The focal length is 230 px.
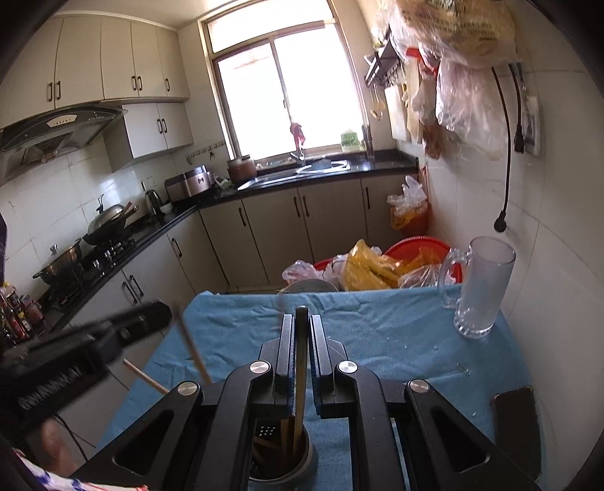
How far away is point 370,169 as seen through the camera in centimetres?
116.6

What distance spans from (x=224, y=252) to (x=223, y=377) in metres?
1.40

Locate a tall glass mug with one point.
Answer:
(483, 287)

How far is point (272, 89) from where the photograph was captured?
1.52 meters

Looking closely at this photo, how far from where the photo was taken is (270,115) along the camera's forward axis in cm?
165.0

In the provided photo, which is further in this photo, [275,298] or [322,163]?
[322,163]

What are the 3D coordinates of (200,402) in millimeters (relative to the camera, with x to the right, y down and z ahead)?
(-32, 47, 62)

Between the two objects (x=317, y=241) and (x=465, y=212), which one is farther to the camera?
(x=317, y=241)

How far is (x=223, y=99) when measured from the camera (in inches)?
62.84

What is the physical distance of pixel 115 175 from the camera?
1.25 metres

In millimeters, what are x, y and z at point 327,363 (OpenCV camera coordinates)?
(11, 39, 83)

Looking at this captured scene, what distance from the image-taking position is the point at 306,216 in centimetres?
138.8

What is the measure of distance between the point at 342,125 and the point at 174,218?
141.1cm

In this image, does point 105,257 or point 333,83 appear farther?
point 333,83

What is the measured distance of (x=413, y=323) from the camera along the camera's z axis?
36.3cm

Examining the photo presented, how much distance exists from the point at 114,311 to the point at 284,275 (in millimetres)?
817

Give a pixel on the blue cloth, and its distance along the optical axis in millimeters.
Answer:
(378, 321), 390 millimeters

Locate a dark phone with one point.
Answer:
(515, 427)

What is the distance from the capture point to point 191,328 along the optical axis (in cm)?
46.8

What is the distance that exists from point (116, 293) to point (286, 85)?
1.86 m
